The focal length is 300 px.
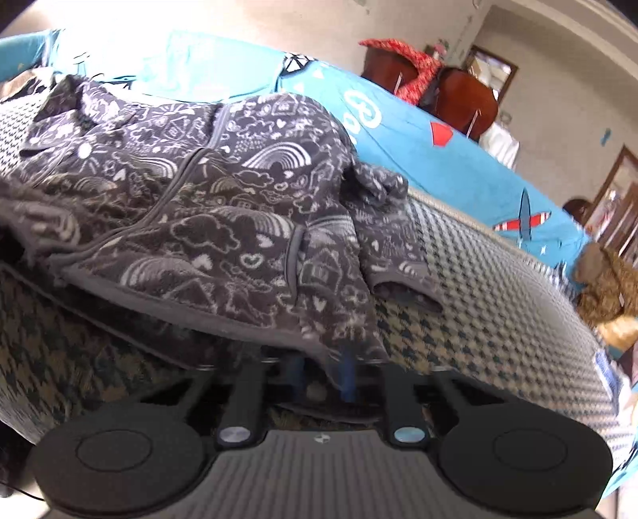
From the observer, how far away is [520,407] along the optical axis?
0.057 metres

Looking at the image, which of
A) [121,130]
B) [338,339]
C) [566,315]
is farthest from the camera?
[566,315]

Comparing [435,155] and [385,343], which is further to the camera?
[435,155]

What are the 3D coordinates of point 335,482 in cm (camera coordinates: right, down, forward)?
(0.3, 3.6, 4.4)

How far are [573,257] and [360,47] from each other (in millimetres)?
1554

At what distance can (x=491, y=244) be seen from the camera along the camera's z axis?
55.7cm

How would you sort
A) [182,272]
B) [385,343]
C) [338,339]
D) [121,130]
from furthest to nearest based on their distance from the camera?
[121,130]
[385,343]
[338,339]
[182,272]

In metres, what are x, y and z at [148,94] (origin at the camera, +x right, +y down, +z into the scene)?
(-0.353, -0.373, 0.447)

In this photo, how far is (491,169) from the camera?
1.861ft

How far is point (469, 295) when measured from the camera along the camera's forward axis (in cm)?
35.6

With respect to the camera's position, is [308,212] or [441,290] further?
[441,290]

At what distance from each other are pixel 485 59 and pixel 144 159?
14.861 feet

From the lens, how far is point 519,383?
0.253 meters

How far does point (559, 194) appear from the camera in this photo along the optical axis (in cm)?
254.9

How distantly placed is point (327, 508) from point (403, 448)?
0.022 metres

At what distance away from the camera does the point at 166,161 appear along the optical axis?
10.73 inches

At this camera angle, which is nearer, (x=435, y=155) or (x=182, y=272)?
(x=182, y=272)

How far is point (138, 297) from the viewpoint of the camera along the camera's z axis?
11.9cm

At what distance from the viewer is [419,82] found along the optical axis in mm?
1081

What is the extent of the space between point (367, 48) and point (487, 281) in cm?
150.7

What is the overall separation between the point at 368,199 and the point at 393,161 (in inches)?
8.79

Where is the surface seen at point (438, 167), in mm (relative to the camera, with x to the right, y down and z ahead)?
(246, -229, 559)

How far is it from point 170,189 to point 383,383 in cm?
26.0
